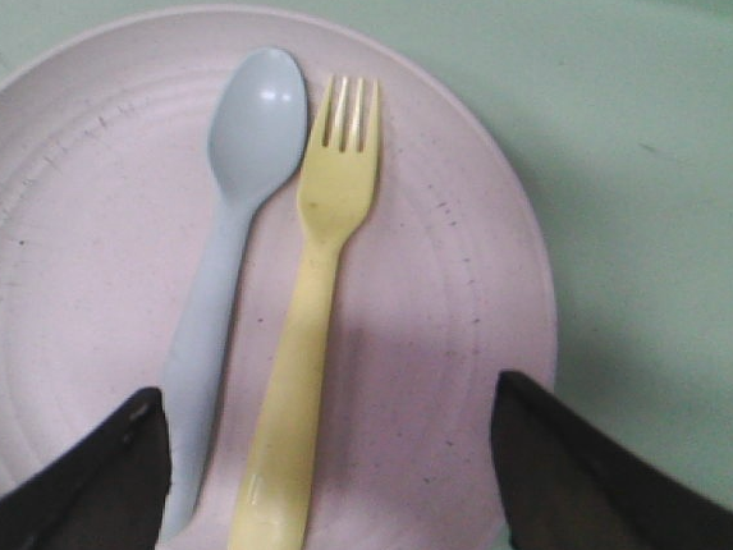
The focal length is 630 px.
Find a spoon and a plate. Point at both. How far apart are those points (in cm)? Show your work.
Spoon: at (259, 122), depth ≈ 21.6 cm
Plate: at (65, 202), depth ≈ 21.9 cm
Difference in the image plane ≈ 7.2 cm
Depth difference = 21.9 - 21.6 = 0.3 cm
Straight-line distance = sqrt(difference in the image plane^2 + depth difference^2) = sqrt(7.2^2 + 0.3^2) = 7.2 cm
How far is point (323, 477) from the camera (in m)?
0.200
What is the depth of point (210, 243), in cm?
20.6
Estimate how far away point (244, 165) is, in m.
0.214
